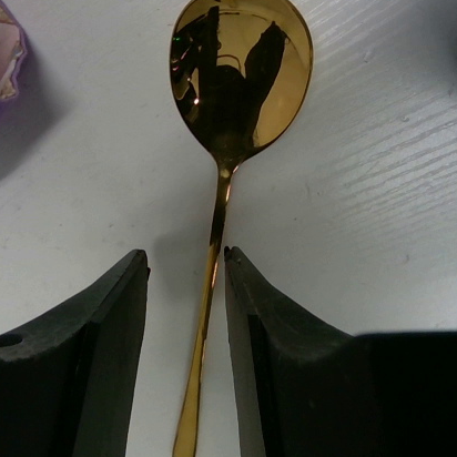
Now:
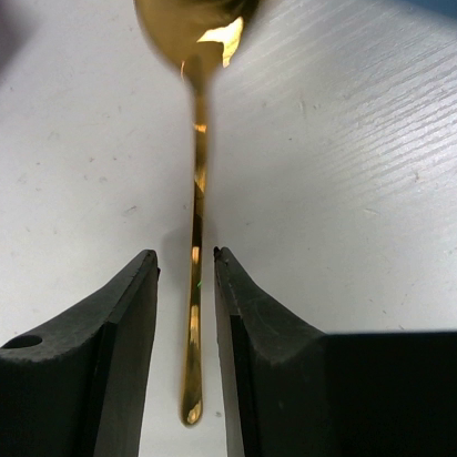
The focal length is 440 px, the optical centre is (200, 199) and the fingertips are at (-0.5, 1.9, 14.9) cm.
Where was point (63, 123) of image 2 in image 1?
[88, 191]
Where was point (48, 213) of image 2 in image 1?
[65, 270]
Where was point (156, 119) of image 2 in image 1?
[177, 192]
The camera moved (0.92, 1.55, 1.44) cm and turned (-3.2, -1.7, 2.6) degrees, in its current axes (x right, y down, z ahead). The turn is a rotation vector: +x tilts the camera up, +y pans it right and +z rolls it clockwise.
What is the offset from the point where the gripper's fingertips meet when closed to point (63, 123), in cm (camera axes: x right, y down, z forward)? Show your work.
In image 1: (88, 191)
Lens distortion: small
Corrected for the turn = (88, 191) rotated by (3.2, 1.7, -2.6) degrees = (101, 171)
Shift in y = 171 - 123 = 48 px
Pixels from centre = 171 - 199 = -28 px
Depth = (focal length × move down - pixels from centre × move ahead) / shift = (440 × 1.55 - (-28) × 1.44) / 48 = (682 - (-40.32)) / 48 = 722.32 / 48 = 15.0 cm
Right of the camera = (x - centre x) × depth / focal length = (63 - 200) × 15.0 / 440 = -4.7 cm
Down from the camera = (y - centre y) × depth / focal length = (123 - 199) × 15.0 / 440 = -2.6 cm
Offset = (right, down, depth) - fingertips = (-4.7, -2.6, 15.0) - (-0.5, 1.9, 14.9) = (-4.2, -4.5, 0.1) cm
If I closed now, would that point be between the fingertips? no
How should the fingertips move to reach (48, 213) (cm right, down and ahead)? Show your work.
In image 1: (65, 270)
Lens distortion: small
Corrected for the turn = (65, 270) rotated by (3.2, 1.7, -2.6) degrees = (83, 250)
Shift in y = 250 - 213 = 37 px
Pixels from centre = 250 - 199 = 51 px
Depth = (focal length × move down - pixels from centre × move ahead) / shift = (440 × 1.55 - 51 × 1.44) / 37 = (682 - 73.44) / 37 = 608.56 / 37 = 16.4 cm
Right of the camera = (x - centre x) × depth / focal length = (48 - 200) × 16.4 / 440 = -5.7 cm
Down from the camera = (y - centre y) × depth / focal length = (213 - 199) × 16.4 / 440 = 0.5 cm
Offset = (right, down, depth) - fingertips = (-5.7, 0.5, 16.4) - (-0.5, 1.9, 14.9) = (-5.2, -1.4, 1.5) cm
If I closed now, would that point be between the fingertips? no
